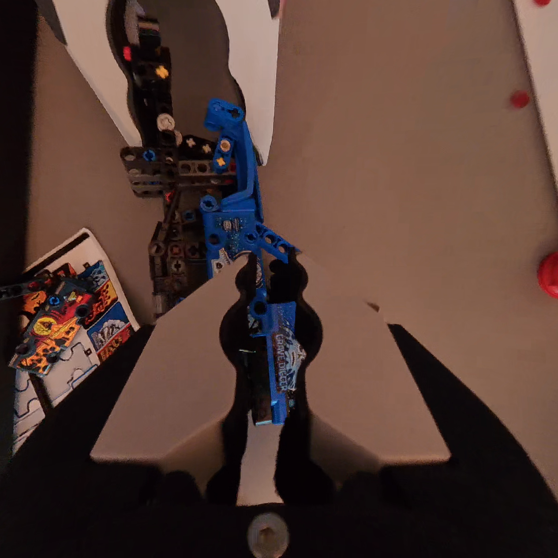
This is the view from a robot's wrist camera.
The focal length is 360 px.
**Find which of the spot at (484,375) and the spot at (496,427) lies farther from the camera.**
The spot at (484,375)

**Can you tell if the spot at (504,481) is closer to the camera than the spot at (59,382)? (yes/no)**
Yes

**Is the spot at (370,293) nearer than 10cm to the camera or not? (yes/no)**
No

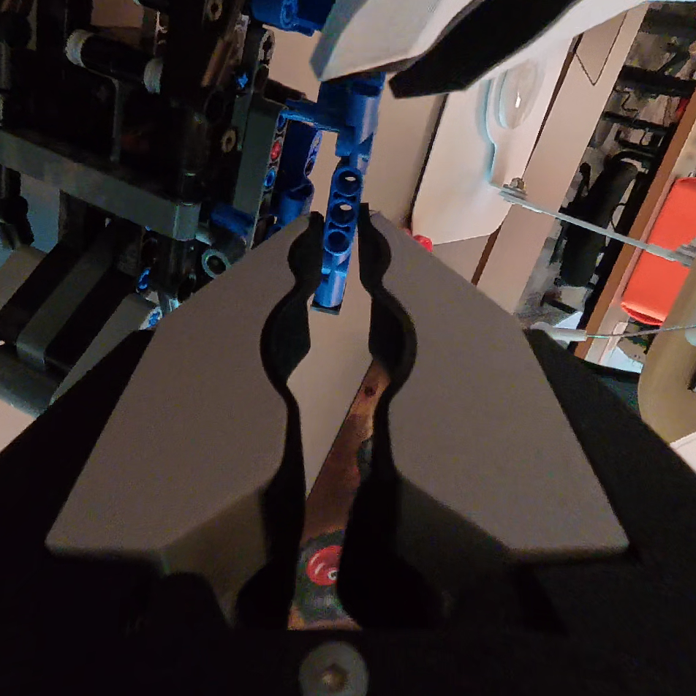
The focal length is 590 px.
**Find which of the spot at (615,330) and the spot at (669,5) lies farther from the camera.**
The spot at (669,5)

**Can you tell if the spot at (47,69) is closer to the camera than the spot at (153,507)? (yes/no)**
No

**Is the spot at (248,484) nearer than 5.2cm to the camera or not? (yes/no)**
No

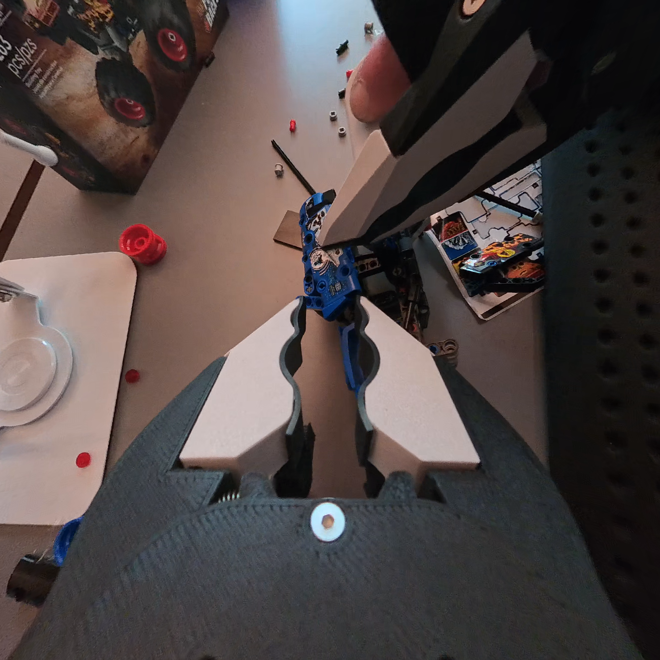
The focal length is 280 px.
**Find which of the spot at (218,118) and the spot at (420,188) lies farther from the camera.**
The spot at (218,118)

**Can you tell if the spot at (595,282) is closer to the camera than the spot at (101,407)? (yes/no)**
Yes

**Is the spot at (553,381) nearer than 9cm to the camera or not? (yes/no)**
No

